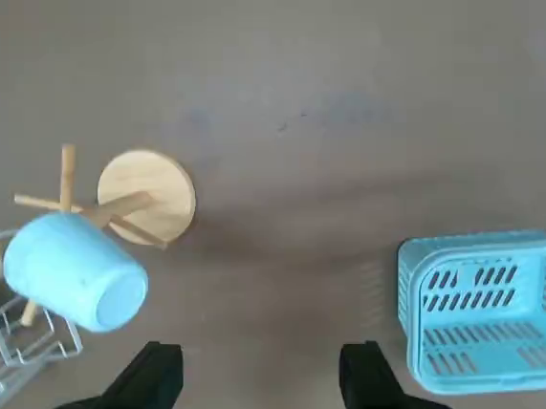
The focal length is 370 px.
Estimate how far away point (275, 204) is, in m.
0.577
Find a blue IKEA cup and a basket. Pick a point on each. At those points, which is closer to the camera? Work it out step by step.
Blue IKEA cup: at (61, 263), depth ≈ 26.3 cm
Basket: at (495, 303), depth ≈ 61.3 cm
Comparison: 26.3 < 61.3
Closer to the camera: blue IKEA cup
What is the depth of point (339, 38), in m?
0.516
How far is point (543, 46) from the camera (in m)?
0.519
